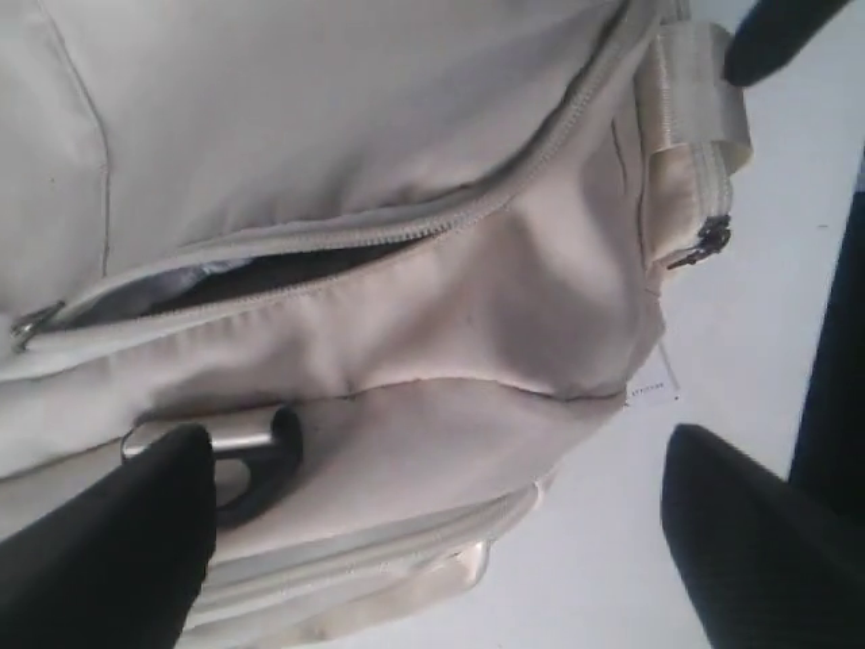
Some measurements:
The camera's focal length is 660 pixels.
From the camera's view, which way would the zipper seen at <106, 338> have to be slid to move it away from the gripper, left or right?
Left
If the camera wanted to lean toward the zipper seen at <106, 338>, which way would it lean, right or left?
Left
